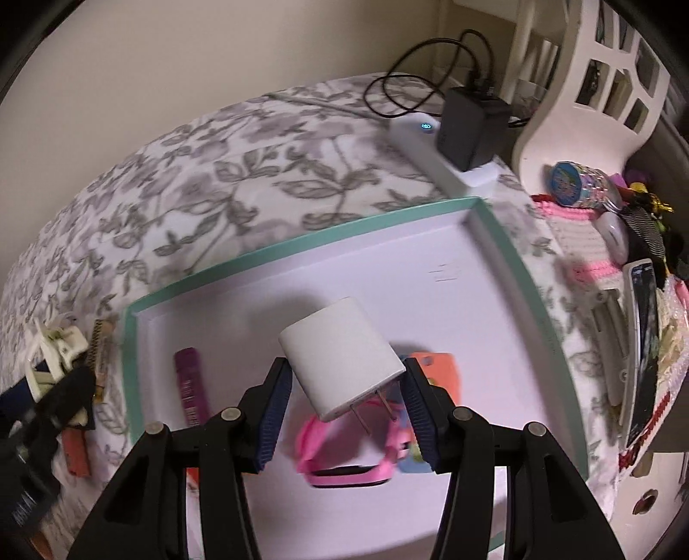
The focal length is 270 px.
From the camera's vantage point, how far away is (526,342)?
0.504ft

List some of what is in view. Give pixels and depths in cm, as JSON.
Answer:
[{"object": "white power strip", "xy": [436, 157], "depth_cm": 19.6}, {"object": "grey leaf-print sheet", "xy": [240, 172], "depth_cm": 23.8}, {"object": "black power adapter", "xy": [470, 129], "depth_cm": 14.8}, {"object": "white USB wall charger", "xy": [339, 365], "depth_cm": 10.1}, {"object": "purple tube", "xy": [191, 383], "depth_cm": 15.1}]

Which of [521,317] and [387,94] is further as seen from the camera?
[387,94]

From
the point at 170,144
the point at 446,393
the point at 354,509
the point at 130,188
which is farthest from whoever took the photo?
the point at 170,144

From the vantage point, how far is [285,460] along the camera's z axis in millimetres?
139

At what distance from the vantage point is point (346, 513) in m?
0.124

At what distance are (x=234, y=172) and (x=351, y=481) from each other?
0.284 m

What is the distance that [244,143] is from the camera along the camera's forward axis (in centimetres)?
26.0

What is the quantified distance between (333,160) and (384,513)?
291mm

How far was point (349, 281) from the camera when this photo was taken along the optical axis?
18.2 centimetres

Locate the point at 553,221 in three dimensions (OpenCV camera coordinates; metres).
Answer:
(0.224, -0.079, 0.207)

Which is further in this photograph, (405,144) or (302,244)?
(405,144)

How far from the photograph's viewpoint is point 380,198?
213 millimetres

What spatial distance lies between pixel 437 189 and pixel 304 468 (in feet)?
0.774

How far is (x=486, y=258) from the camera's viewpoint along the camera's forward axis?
0.597 ft

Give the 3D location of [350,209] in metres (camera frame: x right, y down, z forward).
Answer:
(0.006, -0.071, 0.210)

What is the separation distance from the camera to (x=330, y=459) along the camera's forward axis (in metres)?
0.138

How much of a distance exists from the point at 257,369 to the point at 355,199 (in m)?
0.154
